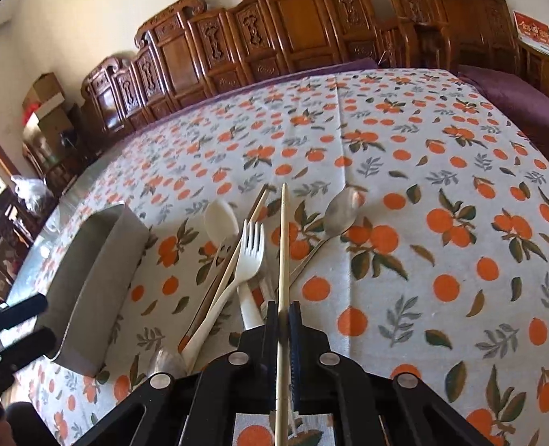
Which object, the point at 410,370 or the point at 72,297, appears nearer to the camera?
the point at 410,370

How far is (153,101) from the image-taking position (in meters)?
1.335

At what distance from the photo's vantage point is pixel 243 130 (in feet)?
1.390

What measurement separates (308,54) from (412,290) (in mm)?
1231

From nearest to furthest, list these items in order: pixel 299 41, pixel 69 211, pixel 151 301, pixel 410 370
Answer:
pixel 410 370, pixel 151 301, pixel 69 211, pixel 299 41

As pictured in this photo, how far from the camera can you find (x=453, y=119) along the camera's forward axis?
0.907ft

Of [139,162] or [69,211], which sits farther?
[69,211]

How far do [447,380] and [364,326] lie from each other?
6.9cm

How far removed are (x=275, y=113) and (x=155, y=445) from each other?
0.477 metres

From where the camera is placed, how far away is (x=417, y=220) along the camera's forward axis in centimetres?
18.7

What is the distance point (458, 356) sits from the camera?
108 mm

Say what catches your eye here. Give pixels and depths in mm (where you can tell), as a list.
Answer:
- brown chopstick (211, 294): 204 mm
- orange-print cloth (446, 259): 155 mm
- white spoon (220, 222): 244 mm
- pale wooden chopstick (283, 251)
- white plastic fork (250, 248): 199 mm
- metal spoon (339, 214): 205 mm

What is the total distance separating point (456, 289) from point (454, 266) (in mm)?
19

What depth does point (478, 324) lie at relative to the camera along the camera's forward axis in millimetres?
115

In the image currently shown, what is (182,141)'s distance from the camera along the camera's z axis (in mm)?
503

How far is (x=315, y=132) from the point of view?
33.7cm

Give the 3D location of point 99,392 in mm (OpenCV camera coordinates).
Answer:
(-182, 164, 162)

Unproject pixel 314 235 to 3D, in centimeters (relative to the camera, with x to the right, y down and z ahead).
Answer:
(3.4, 1.1, 21.3)
